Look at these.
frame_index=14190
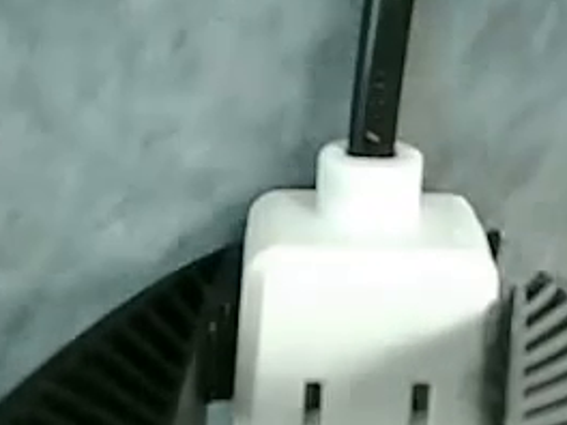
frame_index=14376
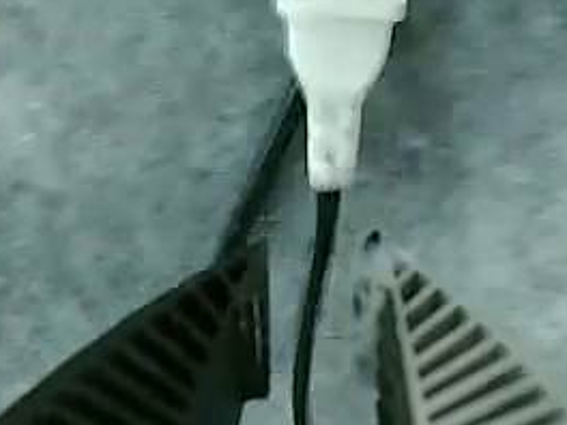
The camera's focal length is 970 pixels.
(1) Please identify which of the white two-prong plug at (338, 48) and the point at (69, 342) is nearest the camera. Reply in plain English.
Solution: Comparing the white two-prong plug at (338, 48) and the point at (69, 342), the smaller distance from the camera belongs to the white two-prong plug at (338, 48).
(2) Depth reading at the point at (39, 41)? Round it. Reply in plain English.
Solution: The distance between the lens and the point at (39, 41) is 20 cm.
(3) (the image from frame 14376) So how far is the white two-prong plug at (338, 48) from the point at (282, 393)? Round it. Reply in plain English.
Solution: The 3D distance between the white two-prong plug at (338, 48) and the point at (282, 393) comes to 9 cm.
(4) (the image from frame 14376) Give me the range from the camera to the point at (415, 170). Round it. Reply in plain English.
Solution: The camera's distance to the point at (415, 170) comes out to 20 cm.
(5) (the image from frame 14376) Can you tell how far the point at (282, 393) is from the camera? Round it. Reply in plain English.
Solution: From where the picture was taken, the point at (282, 393) is about 23 cm away.
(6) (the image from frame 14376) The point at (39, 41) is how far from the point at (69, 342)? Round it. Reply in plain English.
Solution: The 3D distance between the point at (69, 342) and the point at (39, 41) comes to 7 cm.
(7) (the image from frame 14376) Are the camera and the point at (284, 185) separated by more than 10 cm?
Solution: yep
